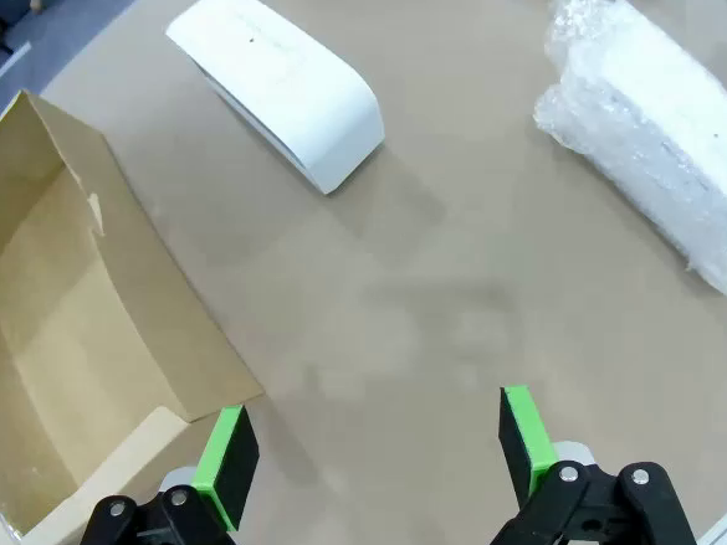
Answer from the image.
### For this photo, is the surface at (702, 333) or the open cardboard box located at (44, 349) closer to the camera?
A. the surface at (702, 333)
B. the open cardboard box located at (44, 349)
A. the surface at (702, 333)

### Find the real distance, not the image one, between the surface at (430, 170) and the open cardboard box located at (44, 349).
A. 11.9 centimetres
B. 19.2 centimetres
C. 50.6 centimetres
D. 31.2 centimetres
D. 31.2 centimetres

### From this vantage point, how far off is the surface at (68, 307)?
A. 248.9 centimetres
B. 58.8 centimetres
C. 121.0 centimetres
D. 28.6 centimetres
D. 28.6 centimetres

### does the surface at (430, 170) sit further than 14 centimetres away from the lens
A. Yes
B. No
A. Yes

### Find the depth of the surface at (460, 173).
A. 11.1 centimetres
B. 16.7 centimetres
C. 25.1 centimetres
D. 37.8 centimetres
C. 25.1 centimetres

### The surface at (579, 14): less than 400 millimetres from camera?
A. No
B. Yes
B. Yes

